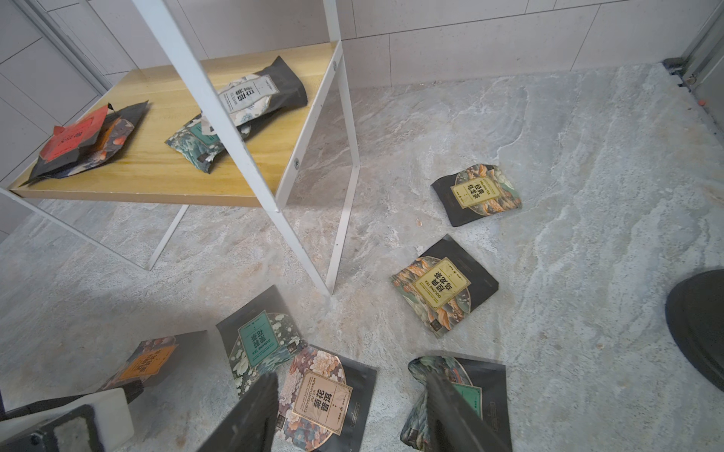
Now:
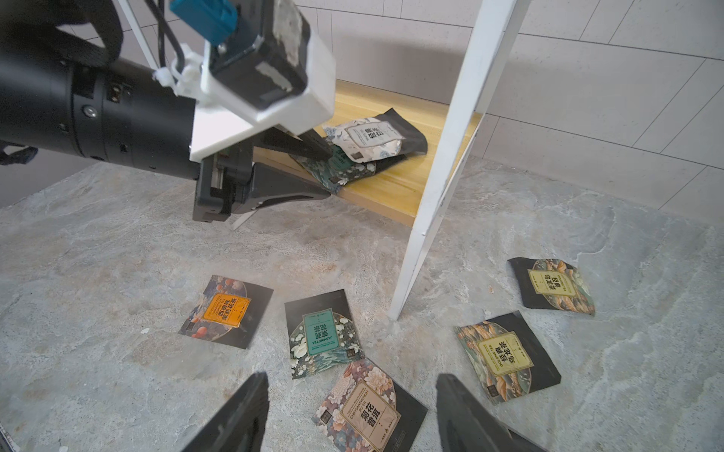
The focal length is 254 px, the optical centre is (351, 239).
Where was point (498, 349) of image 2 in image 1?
[434, 282]
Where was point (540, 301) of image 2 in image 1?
[468, 215]
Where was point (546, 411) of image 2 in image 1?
[490, 322]
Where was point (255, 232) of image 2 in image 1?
[173, 262]
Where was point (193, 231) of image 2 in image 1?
[108, 288]
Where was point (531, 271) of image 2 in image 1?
[454, 188]
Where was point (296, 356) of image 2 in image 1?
[240, 373]
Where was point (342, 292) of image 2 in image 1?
[273, 288]
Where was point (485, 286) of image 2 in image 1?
[413, 222]
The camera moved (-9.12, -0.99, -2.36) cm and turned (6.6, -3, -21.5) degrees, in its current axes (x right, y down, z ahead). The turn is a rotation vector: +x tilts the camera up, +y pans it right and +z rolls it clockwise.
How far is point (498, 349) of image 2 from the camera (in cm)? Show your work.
In image 1: (434, 282)
Lens distortion: small
With the camera's turn undone = (434, 282) rotated by (-6.6, 3, 21.5) degrees = (423, 345)
Disparity in x = 423 - 498 = -75 px
Pixels from centre = 423 - 351 = 72 px
Depth = (focal length × move right - pixels from centre × move ahead) / disparity = (254 × (-9.12) - 72 × (-2.36)) / (-75) = (-2316.48 - (-169.92)) / (-75) = -2146.56 / (-75) = 28.6 cm
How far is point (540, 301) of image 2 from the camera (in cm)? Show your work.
In image 1: (468, 215)
Lens distortion: small
With the camera's turn undone = (468, 215) rotated by (-6.6, 3, 21.5) degrees = (480, 292)
Disparity in x = 480 - 540 = -60 px
Pixels from centre = 480 - 351 = 129 px
Depth = (focal length × move right - pixels from centre × move ahead) / disparity = (254 × (-9.12) - 129 × (-2.36)) / (-60) = (-2316.48 - (-304.44)) / (-60) = -2012.04 / (-60) = 33.5 cm
